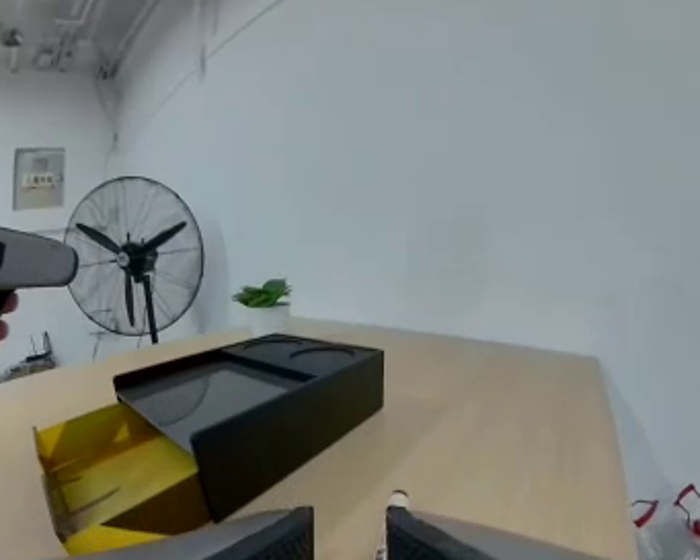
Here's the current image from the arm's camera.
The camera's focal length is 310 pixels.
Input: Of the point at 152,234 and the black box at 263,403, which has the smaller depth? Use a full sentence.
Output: Comparing how far the point at 152,234 and the black box at 263,403 are from the camera, the nearer is the black box at 263,403.
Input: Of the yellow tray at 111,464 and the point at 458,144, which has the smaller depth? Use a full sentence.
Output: Comparing how far the yellow tray at 111,464 and the point at 458,144 are from the camera, the nearer is the yellow tray at 111,464.
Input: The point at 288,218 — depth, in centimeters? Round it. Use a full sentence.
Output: The distance between the lens and the point at 288,218 is 112cm.
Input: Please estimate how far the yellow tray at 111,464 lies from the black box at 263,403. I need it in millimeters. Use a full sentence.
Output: Measured in 3D, the distance from the yellow tray at 111,464 to the black box at 263,403 is 187mm.
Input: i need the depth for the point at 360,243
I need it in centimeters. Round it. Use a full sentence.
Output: The estimated depth of the point at 360,243 from the camera is 94cm.
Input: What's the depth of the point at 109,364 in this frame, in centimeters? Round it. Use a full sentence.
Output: From the lens, the point at 109,364 is about 58cm away.
